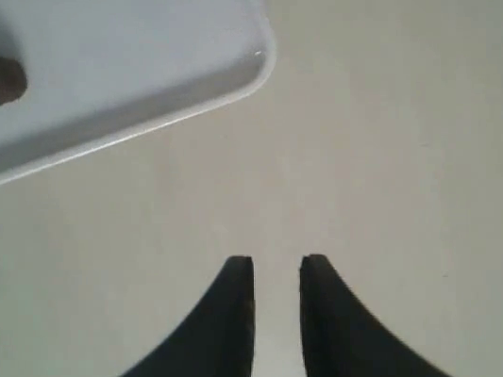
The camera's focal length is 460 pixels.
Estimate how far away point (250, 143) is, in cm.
29.8
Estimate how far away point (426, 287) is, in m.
0.36
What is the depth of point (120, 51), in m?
0.27
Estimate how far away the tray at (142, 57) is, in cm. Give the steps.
True size ≈ 13.6 cm
Edge pixels: (25, 73), (270, 73)
Size in the image = 270 − 25 = 245 px
Depth = focal length × true size / size in the image = 460 × 13.6 / 245 = 25.5 cm
